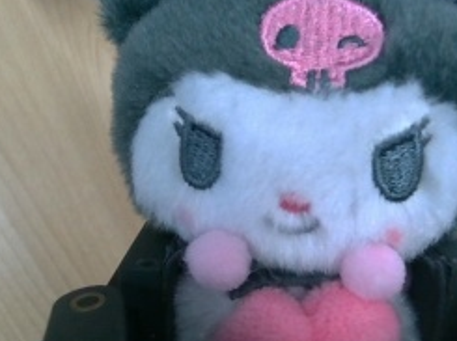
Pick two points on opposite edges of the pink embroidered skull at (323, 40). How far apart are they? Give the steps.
Actual span ≈ 1.9 cm
Opposite edges: (262, 40), (383, 40)
Span in the image = 383 - 262 = 121 px
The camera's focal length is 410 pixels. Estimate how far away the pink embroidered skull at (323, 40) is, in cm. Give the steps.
Distance = focal length · actual span / span in the image = 410 · 1.9 / 121 = 6.4 cm
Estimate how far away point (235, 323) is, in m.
0.07
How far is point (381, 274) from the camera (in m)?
0.07
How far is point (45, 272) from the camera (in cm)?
29.6
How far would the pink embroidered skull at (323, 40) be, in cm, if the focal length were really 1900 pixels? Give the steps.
Distance = focal length · actual span / span in the image = 1900 · 1.9 / 121 = 29.8 cm
